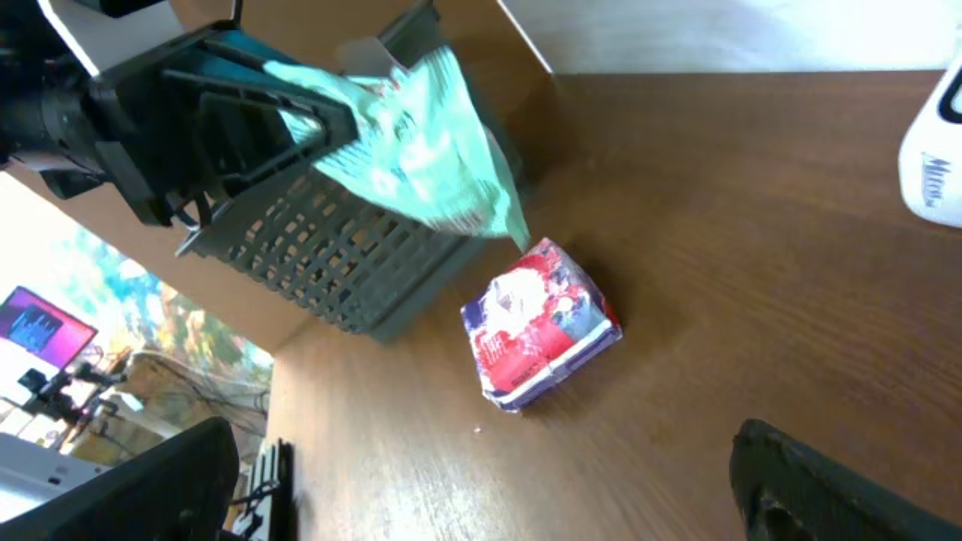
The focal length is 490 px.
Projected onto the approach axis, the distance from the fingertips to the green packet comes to 12.9 cm.
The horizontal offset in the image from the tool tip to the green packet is 2.3 cm to the left.
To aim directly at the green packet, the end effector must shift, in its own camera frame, up.
